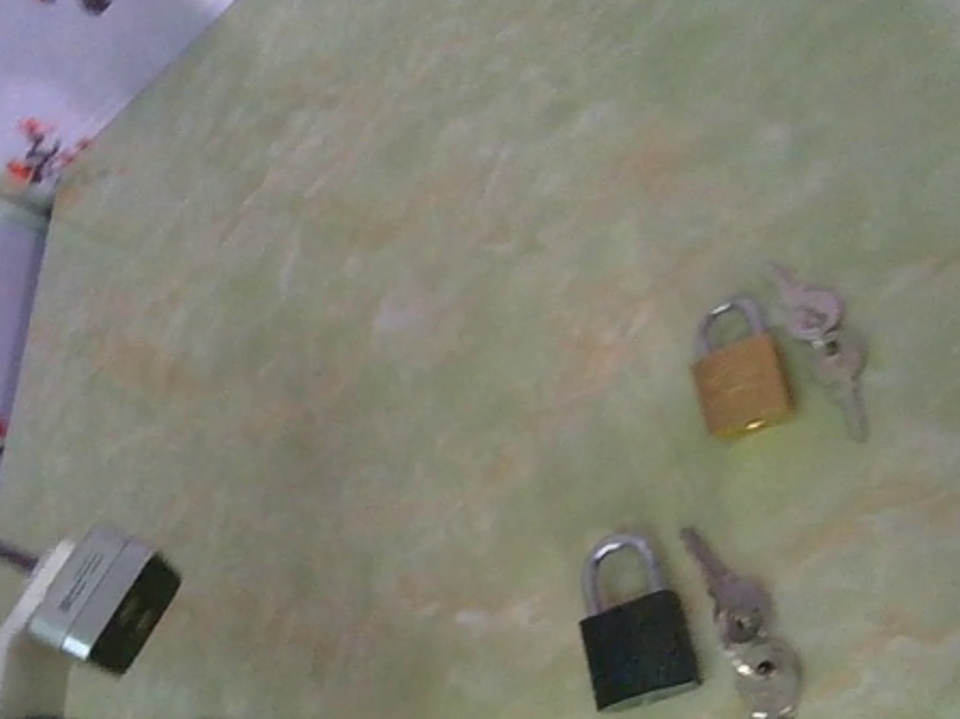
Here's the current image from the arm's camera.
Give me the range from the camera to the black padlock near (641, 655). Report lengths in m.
Somewhere near 0.238 m.
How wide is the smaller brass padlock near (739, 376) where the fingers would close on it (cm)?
Looks like 2.4 cm.
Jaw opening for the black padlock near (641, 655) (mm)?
About 31 mm across.
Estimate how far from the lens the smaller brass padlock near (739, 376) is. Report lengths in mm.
It's about 241 mm away.
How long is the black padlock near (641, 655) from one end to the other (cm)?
My estimate is 5.2 cm.
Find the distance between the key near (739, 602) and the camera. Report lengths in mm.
That's 233 mm.
